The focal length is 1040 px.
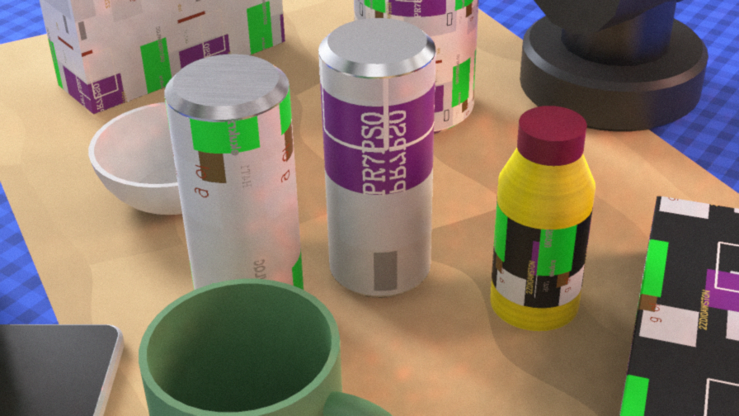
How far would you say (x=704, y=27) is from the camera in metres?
0.77

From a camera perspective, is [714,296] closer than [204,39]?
Yes

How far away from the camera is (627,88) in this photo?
2.077 ft

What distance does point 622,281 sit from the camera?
1.767 ft

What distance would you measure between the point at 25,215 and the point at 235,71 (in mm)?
210

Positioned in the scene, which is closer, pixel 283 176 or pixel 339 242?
pixel 283 176

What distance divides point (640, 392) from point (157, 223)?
28.8 cm

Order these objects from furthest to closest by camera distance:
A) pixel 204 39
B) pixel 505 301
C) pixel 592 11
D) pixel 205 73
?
pixel 204 39, pixel 592 11, pixel 505 301, pixel 205 73

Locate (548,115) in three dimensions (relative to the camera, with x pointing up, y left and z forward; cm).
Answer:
(4.2, -8.1, 47.0)

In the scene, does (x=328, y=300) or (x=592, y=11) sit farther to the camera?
(x=592, y=11)

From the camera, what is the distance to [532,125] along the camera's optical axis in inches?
18.24

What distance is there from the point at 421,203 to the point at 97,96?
275 millimetres

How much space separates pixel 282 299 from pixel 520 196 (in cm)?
12.3

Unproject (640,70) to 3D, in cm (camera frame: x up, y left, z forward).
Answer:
(8.5, -16.8, 64.6)

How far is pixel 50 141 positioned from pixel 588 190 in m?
0.35

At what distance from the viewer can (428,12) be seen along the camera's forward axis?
0.60 metres

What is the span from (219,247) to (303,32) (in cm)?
34.1

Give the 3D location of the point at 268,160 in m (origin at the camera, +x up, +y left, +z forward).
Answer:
(0.020, 0.043, 0.444)

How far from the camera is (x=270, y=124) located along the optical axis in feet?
1.43

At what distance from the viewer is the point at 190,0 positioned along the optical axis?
2.260 feet

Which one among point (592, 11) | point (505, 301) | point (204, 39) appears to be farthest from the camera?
point (204, 39)

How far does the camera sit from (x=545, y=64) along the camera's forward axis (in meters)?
0.66

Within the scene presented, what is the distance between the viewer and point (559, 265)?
48.6cm
